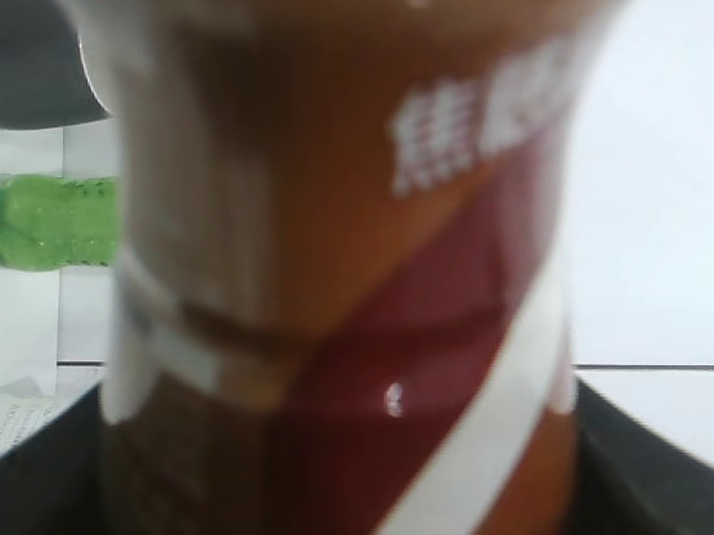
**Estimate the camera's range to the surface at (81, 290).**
17.1 inches

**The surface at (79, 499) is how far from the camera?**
2.7 inches

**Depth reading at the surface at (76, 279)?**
16.9 inches

